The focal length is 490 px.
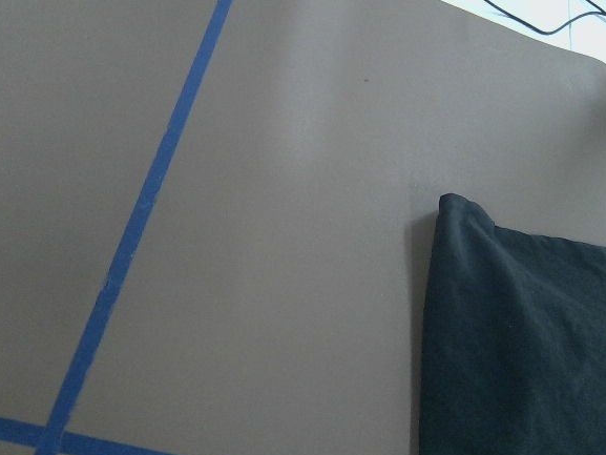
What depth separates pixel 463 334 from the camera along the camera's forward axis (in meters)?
0.31

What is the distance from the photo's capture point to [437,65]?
0.40 metres

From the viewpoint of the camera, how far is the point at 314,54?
14.57 inches

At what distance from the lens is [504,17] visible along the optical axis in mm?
609

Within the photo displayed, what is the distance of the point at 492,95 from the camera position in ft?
1.33

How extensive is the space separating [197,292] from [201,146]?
0.10 meters

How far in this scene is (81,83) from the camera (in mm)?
313

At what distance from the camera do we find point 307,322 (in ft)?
0.97

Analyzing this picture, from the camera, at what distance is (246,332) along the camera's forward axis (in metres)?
0.29

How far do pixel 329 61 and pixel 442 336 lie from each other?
8.55 inches

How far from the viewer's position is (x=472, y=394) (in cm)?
29.7

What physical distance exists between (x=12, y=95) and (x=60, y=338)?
0.500ft

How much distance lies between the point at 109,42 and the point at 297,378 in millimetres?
250

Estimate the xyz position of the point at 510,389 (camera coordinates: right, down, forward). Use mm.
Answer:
(129, 101, 302)

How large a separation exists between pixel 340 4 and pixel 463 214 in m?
0.20

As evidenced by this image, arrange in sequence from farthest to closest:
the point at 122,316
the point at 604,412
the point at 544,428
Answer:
the point at 604,412
the point at 544,428
the point at 122,316

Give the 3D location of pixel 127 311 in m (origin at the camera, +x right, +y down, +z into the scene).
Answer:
(-0.097, 0.046, 0.273)

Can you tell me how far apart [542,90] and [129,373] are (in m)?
0.40

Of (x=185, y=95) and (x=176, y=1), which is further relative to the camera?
(x=176, y=1)

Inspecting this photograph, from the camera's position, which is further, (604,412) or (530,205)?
(530,205)

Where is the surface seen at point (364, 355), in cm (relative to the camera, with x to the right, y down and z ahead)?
(3.8, 7.8, 29.9)

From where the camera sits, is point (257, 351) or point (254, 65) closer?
point (257, 351)

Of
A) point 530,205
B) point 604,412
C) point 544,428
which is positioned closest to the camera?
point 544,428
